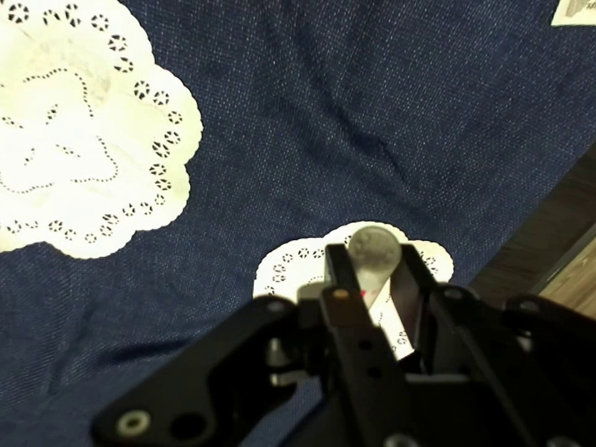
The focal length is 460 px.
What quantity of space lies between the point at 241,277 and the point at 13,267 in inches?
8.50

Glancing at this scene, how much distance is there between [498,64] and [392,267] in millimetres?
261

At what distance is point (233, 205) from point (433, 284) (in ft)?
0.95

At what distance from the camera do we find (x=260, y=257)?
0.45m

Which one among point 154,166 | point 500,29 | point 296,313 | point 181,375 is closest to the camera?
point 181,375

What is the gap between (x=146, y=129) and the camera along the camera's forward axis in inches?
13.93

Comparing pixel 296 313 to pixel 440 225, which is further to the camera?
pixel 440 225

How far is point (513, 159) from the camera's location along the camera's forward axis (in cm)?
40.6

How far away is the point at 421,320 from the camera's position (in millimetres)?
138

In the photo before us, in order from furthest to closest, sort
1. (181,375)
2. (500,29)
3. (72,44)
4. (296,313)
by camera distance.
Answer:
(500,29) > (72,44) > (296,313) > (181,375)

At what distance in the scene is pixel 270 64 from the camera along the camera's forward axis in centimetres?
33.3

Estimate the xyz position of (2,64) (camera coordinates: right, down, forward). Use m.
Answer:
(-0.207, -0.111, 0.313)

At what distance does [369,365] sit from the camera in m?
0.09

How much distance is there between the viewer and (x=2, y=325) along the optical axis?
18.67 inches

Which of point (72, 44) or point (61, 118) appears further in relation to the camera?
point (61, 118)

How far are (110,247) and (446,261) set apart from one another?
33.5 centimetres

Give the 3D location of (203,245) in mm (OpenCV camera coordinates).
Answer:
(-90, 21, 432)

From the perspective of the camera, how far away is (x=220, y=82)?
339mm

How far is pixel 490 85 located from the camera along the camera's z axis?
0.36 meters

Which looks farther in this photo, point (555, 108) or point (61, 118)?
point (555, 108)

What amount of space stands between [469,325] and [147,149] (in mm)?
314

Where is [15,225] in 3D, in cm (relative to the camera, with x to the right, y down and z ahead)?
(-25.0, 0.1, 39.7)

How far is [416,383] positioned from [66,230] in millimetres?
388
